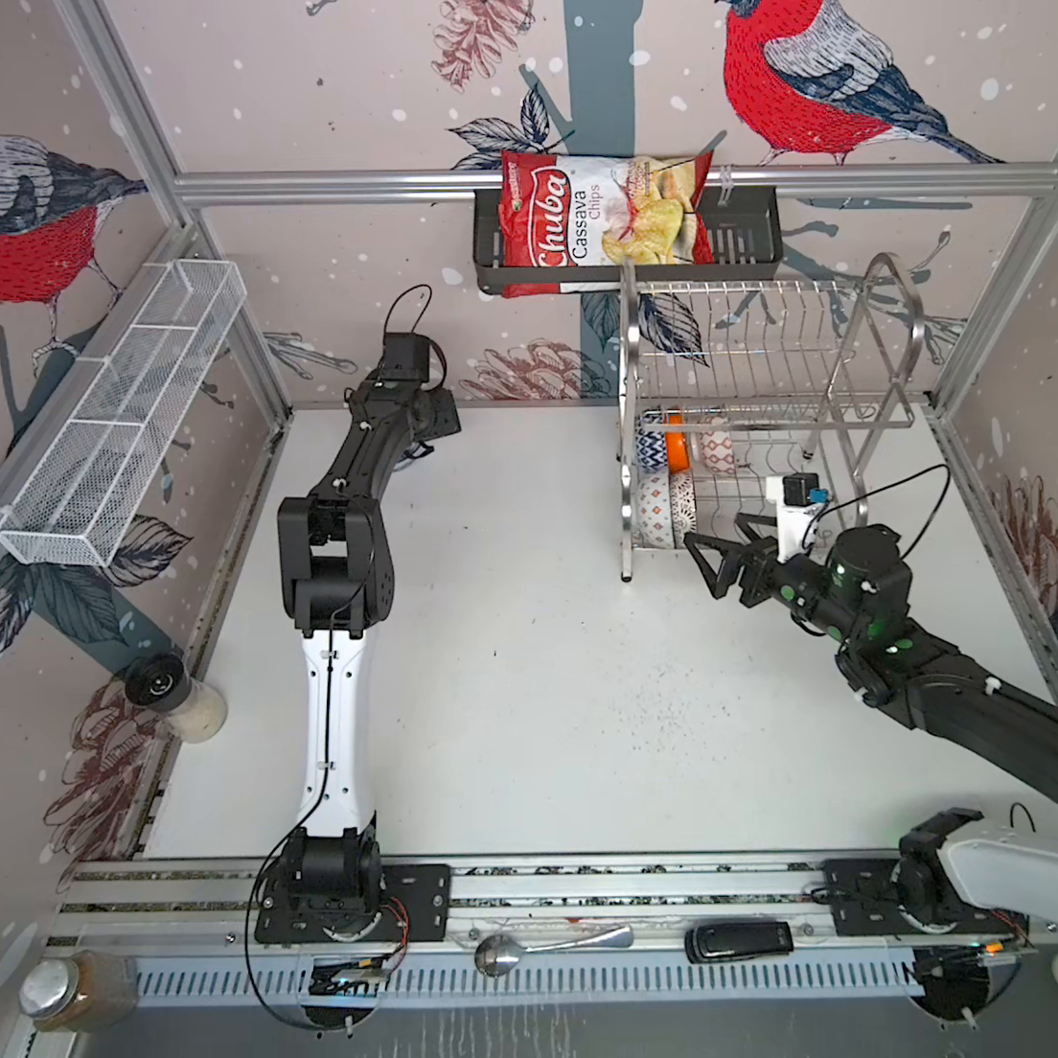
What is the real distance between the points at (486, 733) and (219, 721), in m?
0.333
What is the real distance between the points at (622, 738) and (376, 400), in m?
0.509
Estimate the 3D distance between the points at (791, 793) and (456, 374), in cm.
84.6
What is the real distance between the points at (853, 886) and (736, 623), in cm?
32.8
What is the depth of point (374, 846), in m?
0.673
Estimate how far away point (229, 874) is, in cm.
77.5
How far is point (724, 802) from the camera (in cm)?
83.7
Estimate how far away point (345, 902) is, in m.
0.681
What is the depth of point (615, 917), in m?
0.736
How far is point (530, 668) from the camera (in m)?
0.924
